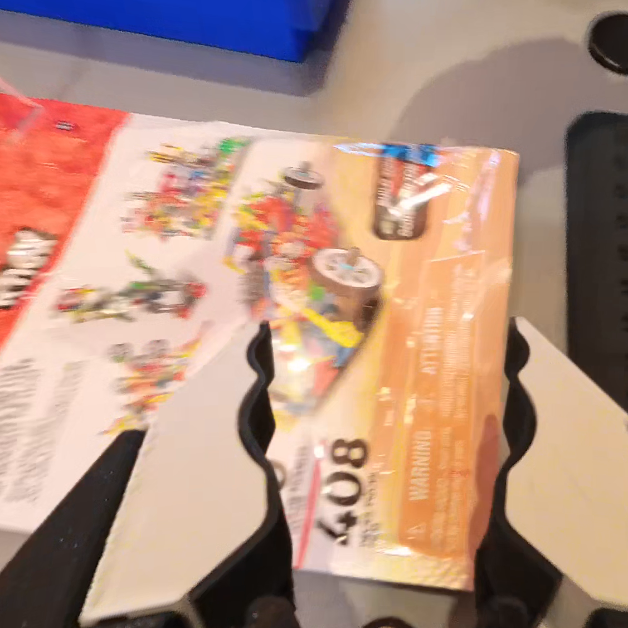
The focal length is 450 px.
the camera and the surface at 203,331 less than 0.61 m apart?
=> yes
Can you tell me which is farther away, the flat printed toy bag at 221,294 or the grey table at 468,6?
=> the grey table
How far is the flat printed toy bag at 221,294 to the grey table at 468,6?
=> 0.293 m
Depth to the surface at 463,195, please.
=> 0.269 m
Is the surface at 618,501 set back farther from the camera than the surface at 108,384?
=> no
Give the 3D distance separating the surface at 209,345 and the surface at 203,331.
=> 0.009 m
